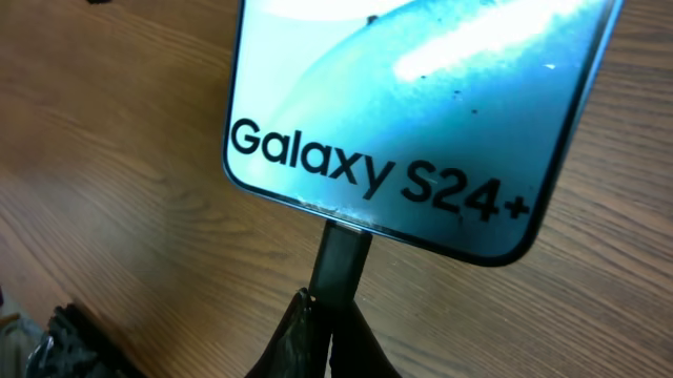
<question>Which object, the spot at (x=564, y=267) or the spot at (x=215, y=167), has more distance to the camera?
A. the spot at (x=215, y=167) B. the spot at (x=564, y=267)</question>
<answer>A</answer>
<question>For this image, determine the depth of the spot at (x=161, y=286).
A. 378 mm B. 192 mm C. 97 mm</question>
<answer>A</answer>
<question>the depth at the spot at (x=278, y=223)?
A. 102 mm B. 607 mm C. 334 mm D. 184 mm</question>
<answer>C</answer>
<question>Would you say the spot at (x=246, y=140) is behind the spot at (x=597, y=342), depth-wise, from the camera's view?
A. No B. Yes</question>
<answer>A</answer>
